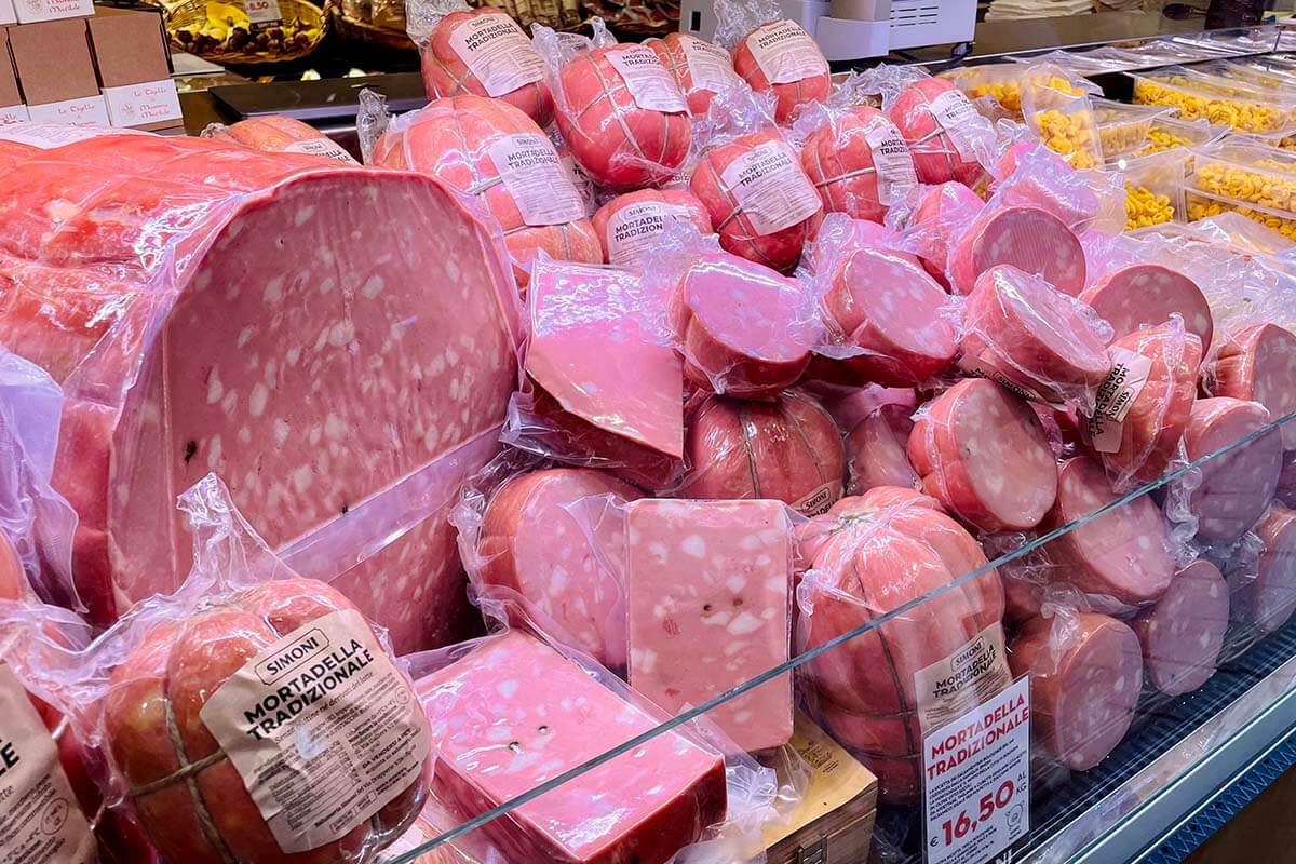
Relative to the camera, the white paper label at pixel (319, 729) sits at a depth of 23 inches.
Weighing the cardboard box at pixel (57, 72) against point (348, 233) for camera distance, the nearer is point (348, 233).
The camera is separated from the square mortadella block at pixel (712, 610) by 31 inches.
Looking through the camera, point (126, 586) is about 27 inches away.
